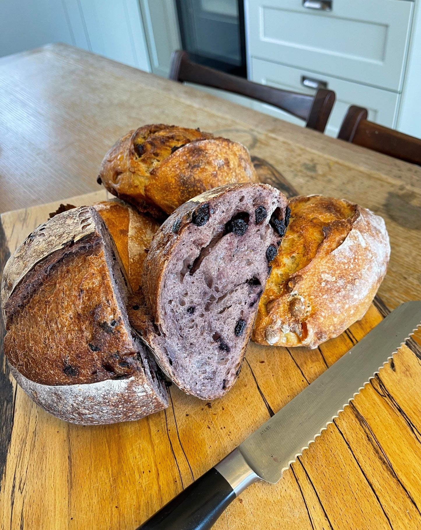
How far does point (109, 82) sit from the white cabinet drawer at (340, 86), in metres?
Estimated: 0.75 metres.

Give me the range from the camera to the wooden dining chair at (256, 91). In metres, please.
Looks like 1.67 metres.

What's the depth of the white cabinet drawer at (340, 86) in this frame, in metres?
Depth: 2.07 metres.

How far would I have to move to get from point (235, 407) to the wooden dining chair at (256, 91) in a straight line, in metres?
My estimate is 0.96 metres.

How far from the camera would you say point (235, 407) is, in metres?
Somewhere near 1.02 metres.

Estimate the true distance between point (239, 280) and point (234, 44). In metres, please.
It comes to 1.79 metres.

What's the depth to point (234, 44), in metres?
I'd estimate 2.53 metres.

